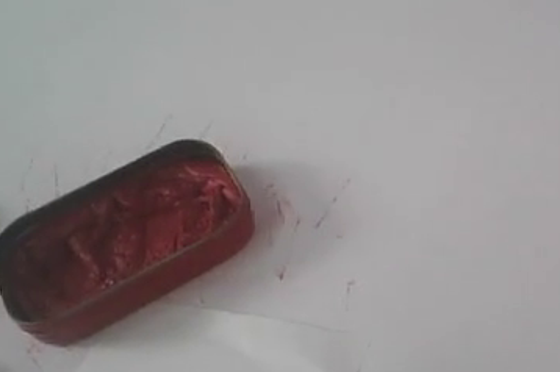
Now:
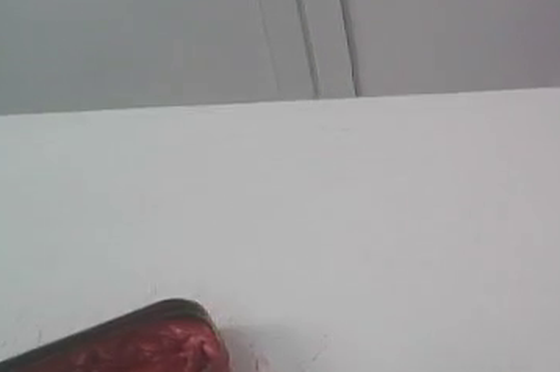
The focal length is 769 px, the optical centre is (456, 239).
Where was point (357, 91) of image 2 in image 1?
out of view
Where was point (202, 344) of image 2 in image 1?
[221, 188]
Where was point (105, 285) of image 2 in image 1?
[111, 119]
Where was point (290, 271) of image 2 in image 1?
[300, 98]
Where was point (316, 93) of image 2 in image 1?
out of view
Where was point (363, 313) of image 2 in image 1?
[382, 146]
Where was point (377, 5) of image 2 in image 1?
out of view
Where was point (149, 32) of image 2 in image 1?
out of view
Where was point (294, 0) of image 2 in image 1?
out of view
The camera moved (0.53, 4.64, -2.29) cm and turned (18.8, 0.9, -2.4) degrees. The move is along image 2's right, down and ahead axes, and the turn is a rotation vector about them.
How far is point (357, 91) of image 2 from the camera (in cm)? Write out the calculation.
Same point in image 1: out of view, so can't triangulate
Depth by eye ≈ 87.5 cm
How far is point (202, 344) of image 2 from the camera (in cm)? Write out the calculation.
Same point in image 1: (221, 188)
Lens distortion: small
With the camera's turn undone = (221, 188) rotated by (-18.8, -0.9, 2.4) degrees = (197, 435)
Disparity in y = 435 - 344 = 91 px
Pixels from centre = 435 - 239 = 196 px
Depth = (focal length * move down - pixels from centre * move ahead) / disparity = (769 * 4.64 - 196 * (-2.29)) / 91 = (3568.16 - (-448.84)) / 91 = 4017 / 91 = 44.1 cm
